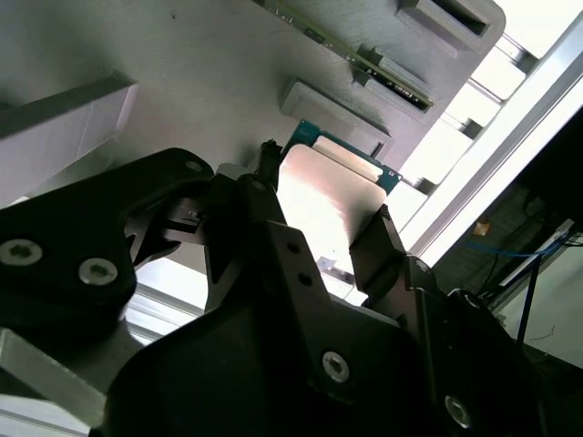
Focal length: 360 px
Could you estimate how far the cpu seen at (327, 195) is from the camera?
0.144 m
Find the depth of pixel (412, 122).
0.186 m
For this image, determine the depth of pixel (189, 78).
0.177 m
what depth is pixel (424, 236) at
0.230 m
what depth is pixel (498, 253) at
1.199 m
